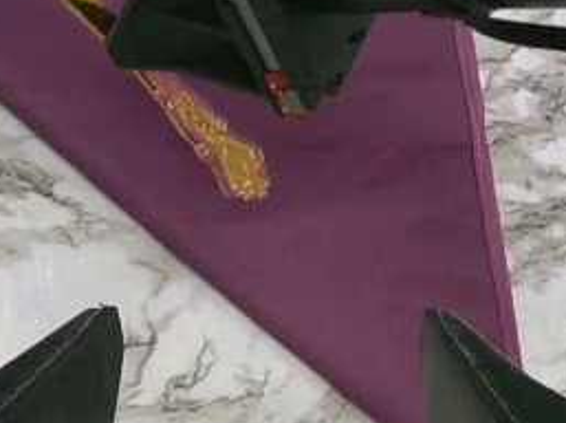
Calculate the distance from point x=139, y=208 to the napkin at x=346, y=223. Measure in cm. Just the number. -> 10.2
Could you estimate how far the napkin at x=346, y=223 is from the camera (cm)? Just the number. -> 42.2
Distance from point x=450, y=153 to point x=267, y=142 (cm)? Just the number. -> 10.3
How far does point x=267, y=142 lie from the point of view of this shot (cm)? Just the number. -> 41.3
Determine whether point x=139, y=208 is positioned farther from the camera than point x=450, y=421. Write 1 for yes and 0 for no. -> 1
Checking: how far is point x=82, y=346 from my camera right now (cm)? Just the number. -> 12.6
